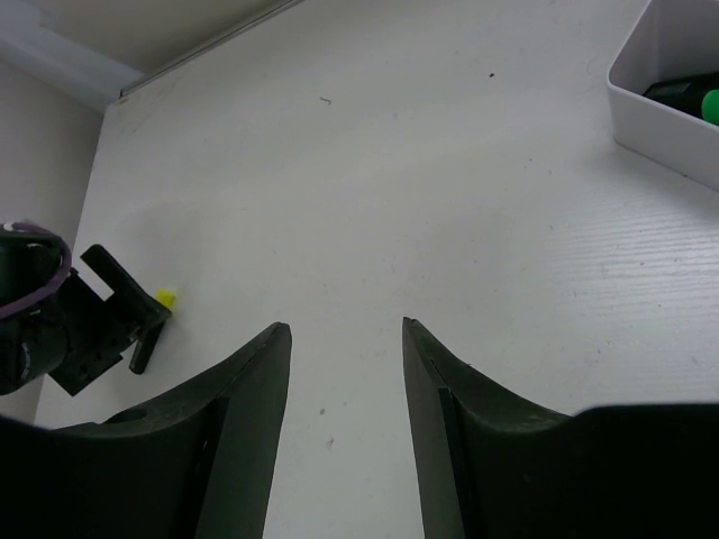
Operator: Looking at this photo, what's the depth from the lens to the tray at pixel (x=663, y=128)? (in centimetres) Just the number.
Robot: 25.4
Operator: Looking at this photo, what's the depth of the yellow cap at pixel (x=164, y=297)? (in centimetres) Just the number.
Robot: 53.2
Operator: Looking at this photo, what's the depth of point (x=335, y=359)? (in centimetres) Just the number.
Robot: 39.5
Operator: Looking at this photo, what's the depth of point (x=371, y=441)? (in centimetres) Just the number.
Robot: 35.8
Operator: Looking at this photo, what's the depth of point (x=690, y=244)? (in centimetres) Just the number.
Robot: 27.6
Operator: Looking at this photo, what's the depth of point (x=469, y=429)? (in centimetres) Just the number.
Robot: 6.3
